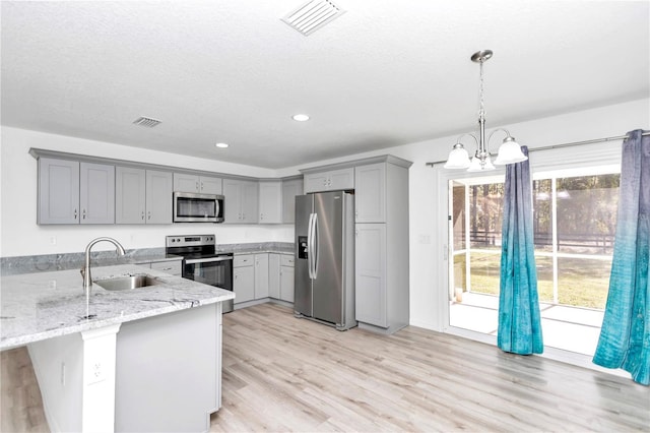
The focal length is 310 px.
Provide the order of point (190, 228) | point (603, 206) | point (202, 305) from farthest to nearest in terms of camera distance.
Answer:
point (190, 228) → point (603, 206) → point (202, 305)

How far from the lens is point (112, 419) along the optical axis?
164cm

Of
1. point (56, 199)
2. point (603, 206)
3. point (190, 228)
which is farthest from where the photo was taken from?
point (190, 228)

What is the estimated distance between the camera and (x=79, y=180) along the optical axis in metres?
3.77

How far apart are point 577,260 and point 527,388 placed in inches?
58.1

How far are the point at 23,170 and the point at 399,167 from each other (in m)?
4.56

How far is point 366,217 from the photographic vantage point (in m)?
4.12

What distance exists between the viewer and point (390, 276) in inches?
156

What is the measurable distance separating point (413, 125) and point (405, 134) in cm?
37

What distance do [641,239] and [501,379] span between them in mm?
1732

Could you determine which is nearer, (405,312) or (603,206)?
(603,206)

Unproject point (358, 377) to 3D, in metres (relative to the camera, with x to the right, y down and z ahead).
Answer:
(0.30, 1.48, 2.82)

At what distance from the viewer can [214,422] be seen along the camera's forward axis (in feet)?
7.16

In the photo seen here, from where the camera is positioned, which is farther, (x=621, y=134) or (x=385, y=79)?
(x=621, y=134)

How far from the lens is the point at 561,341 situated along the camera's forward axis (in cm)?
329

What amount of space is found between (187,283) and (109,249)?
2.59 metres

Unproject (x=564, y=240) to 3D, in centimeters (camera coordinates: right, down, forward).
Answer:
(256, 26, 328)

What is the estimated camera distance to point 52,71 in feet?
7.36

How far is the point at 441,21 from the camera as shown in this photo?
5.65 feet

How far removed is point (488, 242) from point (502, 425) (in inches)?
85.0

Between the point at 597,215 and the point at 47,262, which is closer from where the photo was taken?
the point at 597,215

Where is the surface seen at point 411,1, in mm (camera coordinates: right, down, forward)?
(444, -1099, 1570)

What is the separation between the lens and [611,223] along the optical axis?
119 inches
